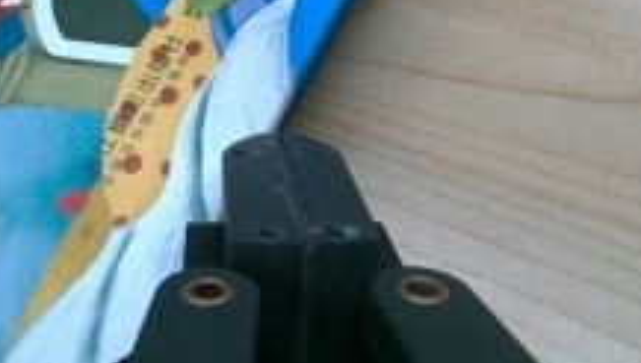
From this vantage point, how far off is pixel (33, 157)? Reply in plain English. -> 3.6 inches.
Work out how far pixel (128, 252) is from the camera's viewpoint. Reply in plain English. -> It's roughly 3.4 inches from the lens.
quick check: pixel (308, 166) or pixel (565, 63) closer to cam? Reply in plain English. -> Pixel (308, 166) sits closer.
Quick one: depth of pixel (574, 187)? Reply in plain English. -> The depth is 5.0 inches.
Find the depth of pixel (533, 57). Reply in plain English. -> 5.5 inches or so.
8 inches: is pixel (423, 190) farther than that from the camera? -> no
How far is it from pixel (128, 252) over to pixel (533, 57)? Reply in plain English. -> Close to 3.8 inches.
